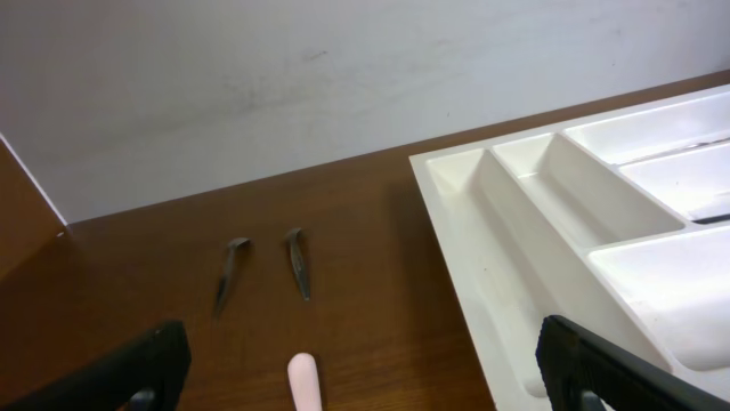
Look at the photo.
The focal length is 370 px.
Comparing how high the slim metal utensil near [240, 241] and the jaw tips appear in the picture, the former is higher.
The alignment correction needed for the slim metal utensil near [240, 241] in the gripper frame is 0.160 m to the left and 0.173 m down.
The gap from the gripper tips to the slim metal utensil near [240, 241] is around 0.405 m.
